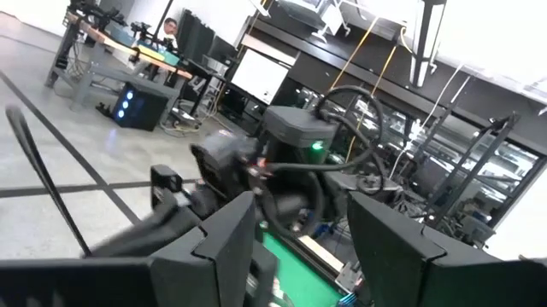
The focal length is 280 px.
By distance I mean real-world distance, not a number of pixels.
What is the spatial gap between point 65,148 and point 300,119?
2.53 m

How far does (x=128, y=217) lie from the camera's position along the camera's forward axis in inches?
72.64

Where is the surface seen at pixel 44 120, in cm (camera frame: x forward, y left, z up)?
(235.5, 200.1, 30.7)

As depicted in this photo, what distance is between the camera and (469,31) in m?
3.51

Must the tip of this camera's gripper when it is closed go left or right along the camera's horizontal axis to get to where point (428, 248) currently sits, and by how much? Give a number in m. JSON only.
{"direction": "right", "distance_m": 0.024}

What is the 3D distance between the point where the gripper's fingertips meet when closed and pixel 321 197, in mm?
189

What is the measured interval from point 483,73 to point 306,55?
9.314 feet

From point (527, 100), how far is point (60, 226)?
5.50m

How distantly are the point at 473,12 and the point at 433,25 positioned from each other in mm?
1326

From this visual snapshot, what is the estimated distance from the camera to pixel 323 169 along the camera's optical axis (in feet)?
0.87

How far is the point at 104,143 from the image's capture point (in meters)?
2.55

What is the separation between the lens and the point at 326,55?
5035mm

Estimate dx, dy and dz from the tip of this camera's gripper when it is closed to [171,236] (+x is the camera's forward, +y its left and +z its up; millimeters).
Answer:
(101, 90, -43)

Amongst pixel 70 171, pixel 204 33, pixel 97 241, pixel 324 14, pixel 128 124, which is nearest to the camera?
pixel 97 241

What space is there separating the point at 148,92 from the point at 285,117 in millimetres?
3275

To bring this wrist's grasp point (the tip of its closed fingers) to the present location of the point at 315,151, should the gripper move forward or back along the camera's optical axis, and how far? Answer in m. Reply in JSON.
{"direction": "forward", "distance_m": 0.152}

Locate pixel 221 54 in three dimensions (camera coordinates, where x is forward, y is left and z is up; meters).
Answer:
(4.320, 0.854, 1.601)

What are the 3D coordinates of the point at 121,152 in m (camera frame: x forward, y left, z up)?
(2.602, 1.463, 0.038)

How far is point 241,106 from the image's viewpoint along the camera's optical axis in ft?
17.95

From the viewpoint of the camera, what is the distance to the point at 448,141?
14.071ft

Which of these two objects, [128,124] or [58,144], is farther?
[128,124]

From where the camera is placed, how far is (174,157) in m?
3.14

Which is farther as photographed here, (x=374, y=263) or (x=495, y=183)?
(x=495, y=183)

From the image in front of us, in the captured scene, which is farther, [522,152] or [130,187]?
[522,152]

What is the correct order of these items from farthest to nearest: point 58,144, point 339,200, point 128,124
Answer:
1. point 128,124
2. point 58,144
3. point 339,200

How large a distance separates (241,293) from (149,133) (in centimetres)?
367.2

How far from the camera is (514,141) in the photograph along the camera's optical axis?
13.085 feet
